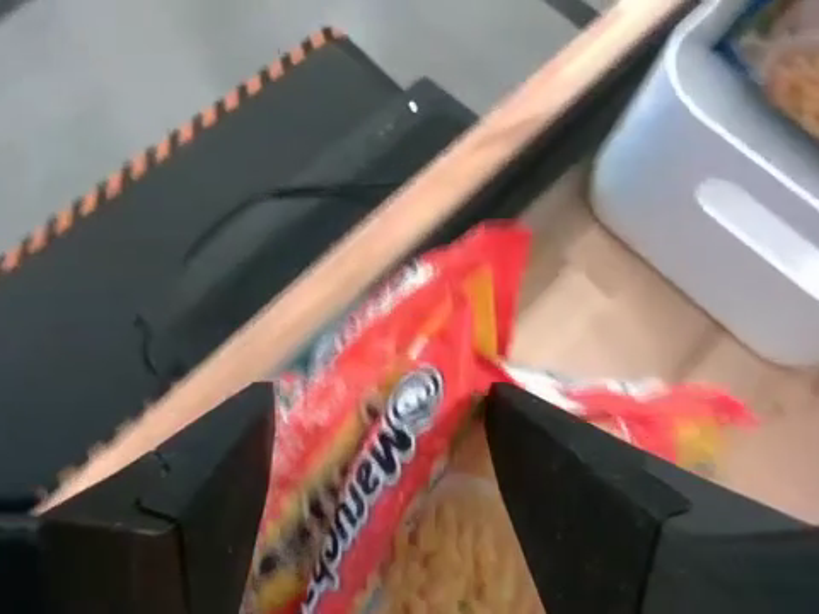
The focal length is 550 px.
Question: I'm trying to aim at the red noodle packet at [391, 411] — tell me the sideways and up/down shift. (in metres)
Answer: right 0.001, down 0.003

Question: Camera distance of the red noodle packet at [391, 411] in metres? Digits only.
Answer: 0.115

